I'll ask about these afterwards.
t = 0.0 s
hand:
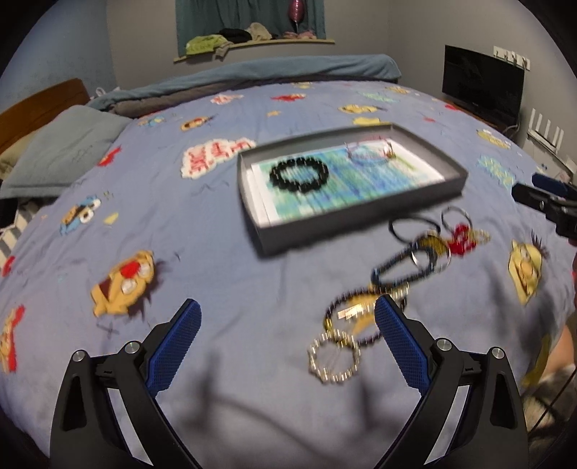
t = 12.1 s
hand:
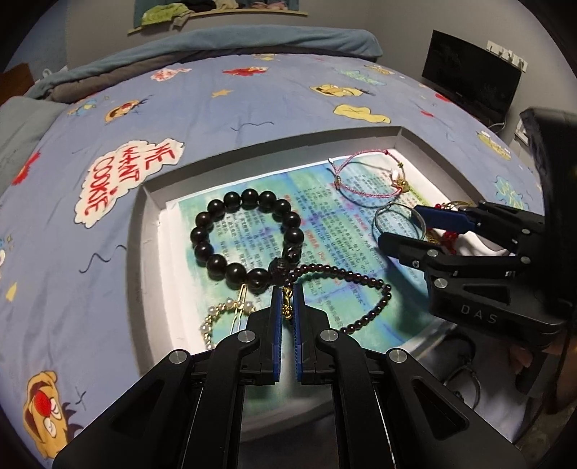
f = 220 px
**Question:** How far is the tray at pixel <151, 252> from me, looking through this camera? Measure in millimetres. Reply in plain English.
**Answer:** Roughly 143 millimetres from the viewpoint.

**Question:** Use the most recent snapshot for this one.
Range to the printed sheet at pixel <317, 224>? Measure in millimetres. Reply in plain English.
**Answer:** Around 173 millimetres.

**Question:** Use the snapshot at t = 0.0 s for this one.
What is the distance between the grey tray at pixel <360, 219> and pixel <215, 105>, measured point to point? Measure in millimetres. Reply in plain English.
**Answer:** They're about 781 millimetres apart.

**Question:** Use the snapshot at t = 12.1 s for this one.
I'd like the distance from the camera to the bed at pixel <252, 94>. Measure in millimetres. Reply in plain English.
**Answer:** The depth is 351 millimetres.

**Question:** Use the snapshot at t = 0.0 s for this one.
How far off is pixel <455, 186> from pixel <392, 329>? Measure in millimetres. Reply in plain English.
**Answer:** 249 millimetres or so.

